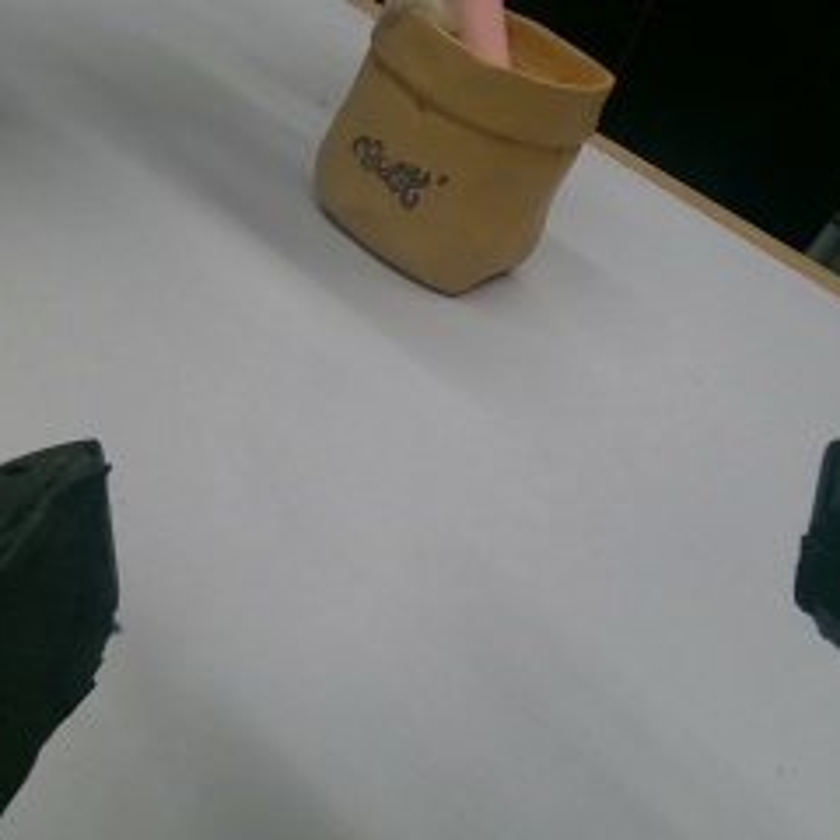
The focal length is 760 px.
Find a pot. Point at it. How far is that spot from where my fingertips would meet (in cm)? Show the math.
Where the fingertips would meet: at (454, 464), depth ≈ 11.2 cm
Pot: at (460, 159), depth ≈ 23.5 cm
Ahead = object depth - fingertip depth = 23.5 - 11.2 = 12.3 cm
Right of the fingertips ≈ 1.2 cm
Down from the fingertips ≈ -8.7 cm
Straight-line distance = sqrt(ahead^2 + right^2 + down^2) = sqrt(12.3^2 + 1.2^2 + (-8.7)^2) = 15.1 cm
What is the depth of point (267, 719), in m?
0.138
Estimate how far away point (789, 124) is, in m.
1.523
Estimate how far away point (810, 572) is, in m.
0.086
